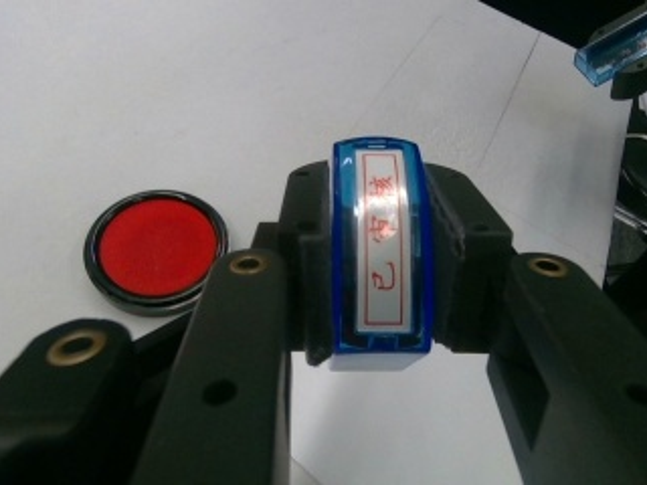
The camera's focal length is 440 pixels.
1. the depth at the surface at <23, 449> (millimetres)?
44 millimetres
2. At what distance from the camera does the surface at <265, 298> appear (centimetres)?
7.0 centimetres
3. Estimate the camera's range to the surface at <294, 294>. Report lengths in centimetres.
8.6 centimetres
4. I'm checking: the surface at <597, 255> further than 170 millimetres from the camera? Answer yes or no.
yes
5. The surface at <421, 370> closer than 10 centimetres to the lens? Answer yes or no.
no
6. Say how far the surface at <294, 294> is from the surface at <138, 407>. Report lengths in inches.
1.3 inches
